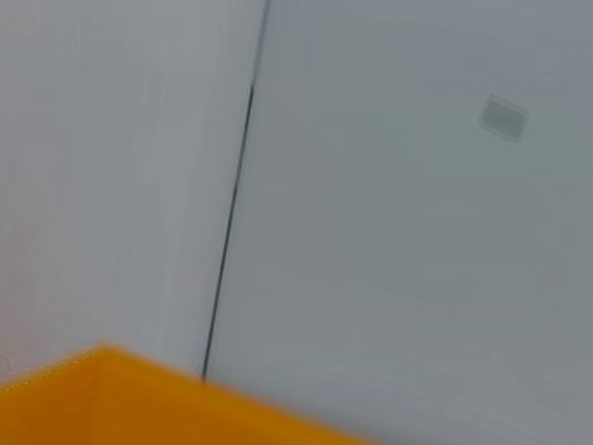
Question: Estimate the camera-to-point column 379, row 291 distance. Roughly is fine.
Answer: 84 centimetres

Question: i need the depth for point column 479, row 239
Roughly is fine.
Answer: 81 centimetres

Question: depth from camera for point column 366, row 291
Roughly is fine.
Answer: 85 centimetres

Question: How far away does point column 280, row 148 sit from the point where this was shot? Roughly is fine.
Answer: 85 centimetres

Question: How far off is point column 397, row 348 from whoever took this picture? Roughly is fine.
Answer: 85 centimetres

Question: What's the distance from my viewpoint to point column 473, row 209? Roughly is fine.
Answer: 81 centimetres

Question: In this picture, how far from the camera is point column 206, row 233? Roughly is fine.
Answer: 84 centimetres

